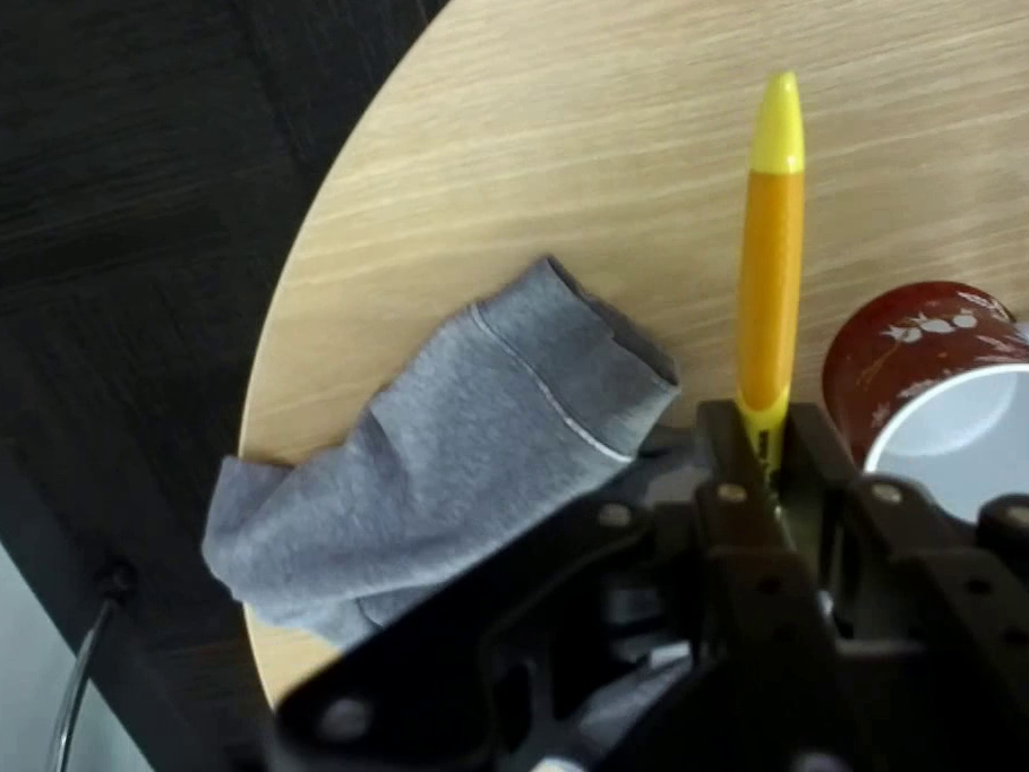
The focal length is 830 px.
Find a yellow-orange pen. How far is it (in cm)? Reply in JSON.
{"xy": [771, 263], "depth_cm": 15.3}
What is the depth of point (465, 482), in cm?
38.1
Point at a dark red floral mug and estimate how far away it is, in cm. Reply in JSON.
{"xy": [908, 348], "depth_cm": 32.2}
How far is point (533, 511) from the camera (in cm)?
37.1
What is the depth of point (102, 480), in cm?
125.8
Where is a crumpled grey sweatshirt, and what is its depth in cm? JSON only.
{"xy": [464, 432], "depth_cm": 37.7}
